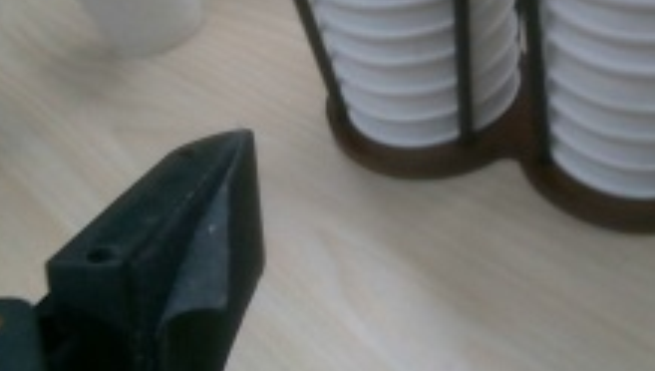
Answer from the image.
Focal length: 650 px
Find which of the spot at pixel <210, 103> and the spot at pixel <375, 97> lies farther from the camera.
spot at pixel <210, 103>

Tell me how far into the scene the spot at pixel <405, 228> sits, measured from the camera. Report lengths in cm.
28.3

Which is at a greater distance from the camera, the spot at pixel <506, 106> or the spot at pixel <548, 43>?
spot at pixel <506, 106>

